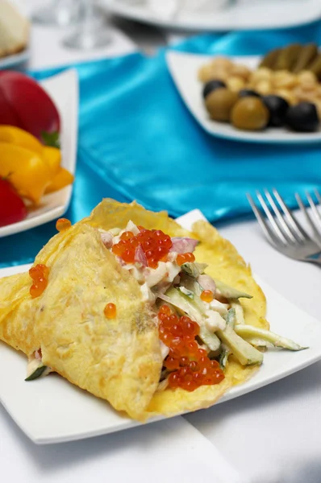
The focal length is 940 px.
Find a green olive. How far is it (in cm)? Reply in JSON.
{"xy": [250, 114], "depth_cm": 56.2}
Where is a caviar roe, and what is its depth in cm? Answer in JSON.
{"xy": [185, 352], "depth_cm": 36.3}
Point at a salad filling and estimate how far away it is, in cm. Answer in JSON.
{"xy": [188, 307], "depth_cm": 37.8}
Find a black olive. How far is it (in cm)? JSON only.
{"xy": [276, 109], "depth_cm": 57.3}
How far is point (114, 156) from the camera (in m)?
0.563
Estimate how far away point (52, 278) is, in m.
0.375
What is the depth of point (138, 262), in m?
0.374
